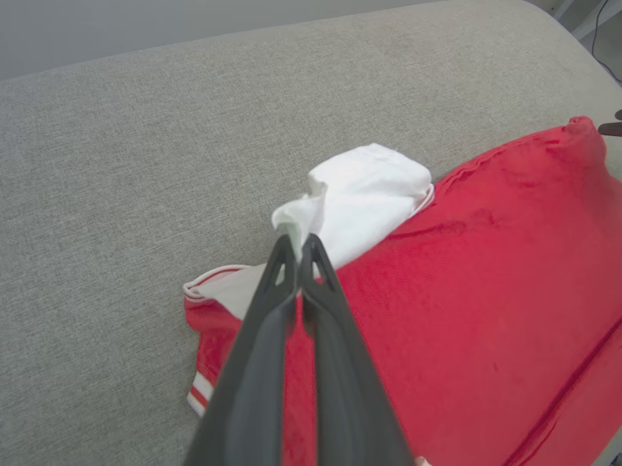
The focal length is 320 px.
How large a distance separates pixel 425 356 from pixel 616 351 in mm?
192

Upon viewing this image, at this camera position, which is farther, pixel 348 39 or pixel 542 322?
pixel 348 39

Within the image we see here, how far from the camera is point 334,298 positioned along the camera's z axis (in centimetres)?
7.9

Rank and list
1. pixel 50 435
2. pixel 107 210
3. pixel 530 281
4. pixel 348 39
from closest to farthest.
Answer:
pixel 50 435 → pixel 107 210 → pixel 530 281 → pixel 348 39

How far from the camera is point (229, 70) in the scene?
0.27m

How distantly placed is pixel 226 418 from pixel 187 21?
53.0 centimetres

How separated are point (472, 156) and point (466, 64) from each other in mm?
136

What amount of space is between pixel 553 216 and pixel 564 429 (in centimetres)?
17.5

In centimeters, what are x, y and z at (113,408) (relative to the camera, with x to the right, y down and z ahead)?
(-10.6, 9.4, 16.3)

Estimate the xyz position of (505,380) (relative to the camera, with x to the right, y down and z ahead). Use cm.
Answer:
(13.9, 10.6, 23.5)

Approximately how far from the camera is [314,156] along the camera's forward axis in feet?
0.82

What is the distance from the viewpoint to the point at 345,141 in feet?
0.87

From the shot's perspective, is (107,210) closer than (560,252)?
Yes

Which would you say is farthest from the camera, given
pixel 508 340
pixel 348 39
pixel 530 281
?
pixel 348 39

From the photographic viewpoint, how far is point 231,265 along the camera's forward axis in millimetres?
204

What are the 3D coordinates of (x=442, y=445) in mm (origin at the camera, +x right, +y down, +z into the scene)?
(83, 135, 207)

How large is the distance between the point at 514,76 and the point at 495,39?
69mm

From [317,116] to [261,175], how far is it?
0.08 meters

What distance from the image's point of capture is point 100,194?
19.8 centimetres

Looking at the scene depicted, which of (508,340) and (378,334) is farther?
(508,340)

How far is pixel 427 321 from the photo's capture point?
22.7cm

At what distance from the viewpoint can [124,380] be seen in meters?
0.17

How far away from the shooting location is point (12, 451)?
144 millimetres
